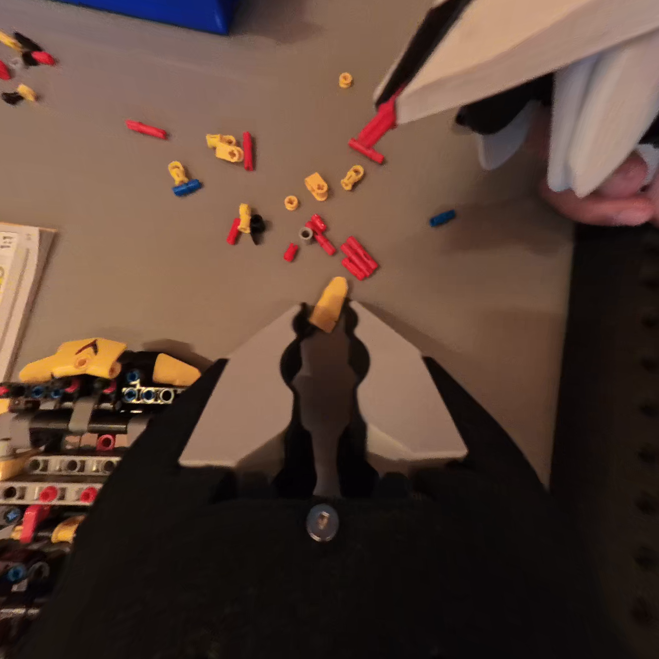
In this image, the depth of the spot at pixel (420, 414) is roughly 75 mm.
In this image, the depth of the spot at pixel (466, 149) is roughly 176 mm.
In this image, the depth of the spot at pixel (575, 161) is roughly 79 mm.
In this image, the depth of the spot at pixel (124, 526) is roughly 52 mm.
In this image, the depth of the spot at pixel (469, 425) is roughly 72 mm.
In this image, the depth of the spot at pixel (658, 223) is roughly 142 mm.
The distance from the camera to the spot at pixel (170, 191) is 166 mm.
